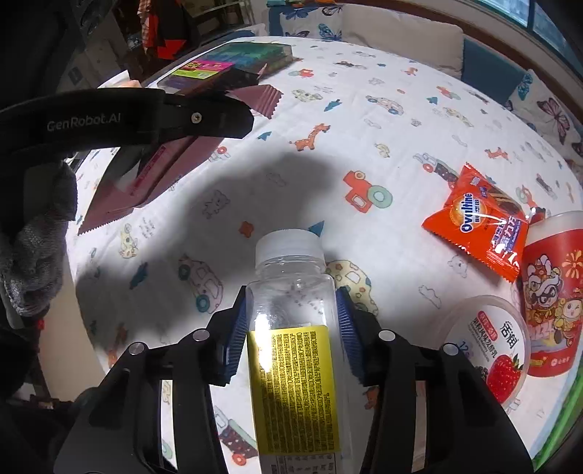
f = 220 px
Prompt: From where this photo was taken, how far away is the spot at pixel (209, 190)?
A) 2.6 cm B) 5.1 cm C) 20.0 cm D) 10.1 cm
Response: C

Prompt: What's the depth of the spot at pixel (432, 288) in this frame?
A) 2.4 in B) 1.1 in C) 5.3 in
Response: C

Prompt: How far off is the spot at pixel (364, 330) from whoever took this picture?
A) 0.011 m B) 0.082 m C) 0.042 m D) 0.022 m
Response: B

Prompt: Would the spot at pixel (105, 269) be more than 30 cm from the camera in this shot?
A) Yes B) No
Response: B

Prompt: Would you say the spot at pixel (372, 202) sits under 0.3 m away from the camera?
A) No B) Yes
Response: B

